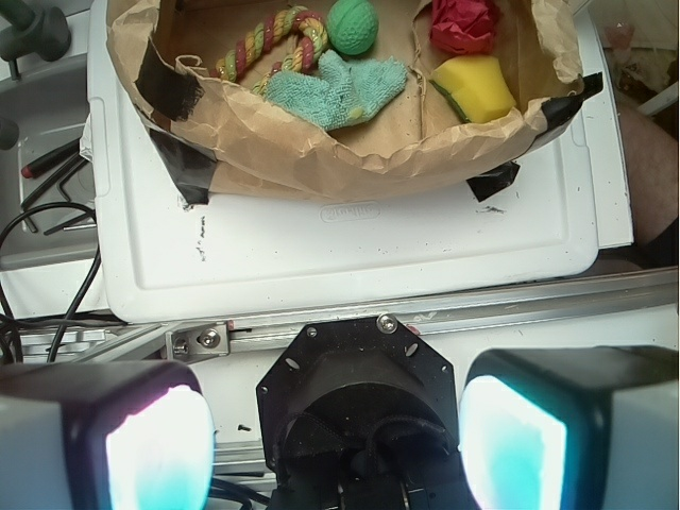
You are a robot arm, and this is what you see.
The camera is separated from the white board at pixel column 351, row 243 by 30 cm.
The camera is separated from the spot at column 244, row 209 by 30 cm.
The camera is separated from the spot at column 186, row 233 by 30 cm.
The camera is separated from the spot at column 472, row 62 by 25 cm.
